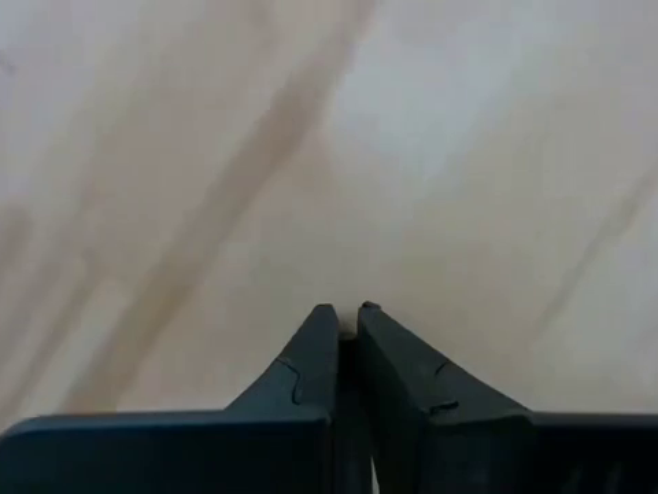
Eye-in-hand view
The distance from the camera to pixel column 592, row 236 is 11 centimetres.
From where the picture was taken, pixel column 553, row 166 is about 11 centimetres away.
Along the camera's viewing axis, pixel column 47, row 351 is 11 centimetres out.
